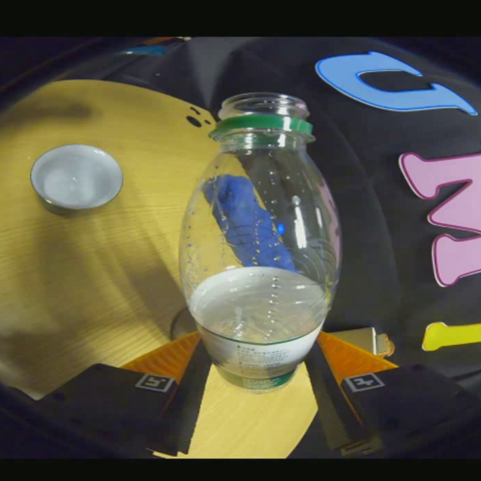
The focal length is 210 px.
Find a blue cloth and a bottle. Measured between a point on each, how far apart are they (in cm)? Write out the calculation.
Blue cloth: pixel (243, 219), depth ≈ 6.9 cm
Bottle: pixel (258, 260), depth ≈ 7.2 cm
Difference across the image ≈ 1.6 cm
Depth difference = 7.2 − 6.9 = 0.3 cm
Straight-line distance = √(difference across the image² + depth difference²) = √(1.6² + 0.3²) = 1.6 cm
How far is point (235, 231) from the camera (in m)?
0.07
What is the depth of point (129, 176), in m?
0.19
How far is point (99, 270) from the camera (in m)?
0.15
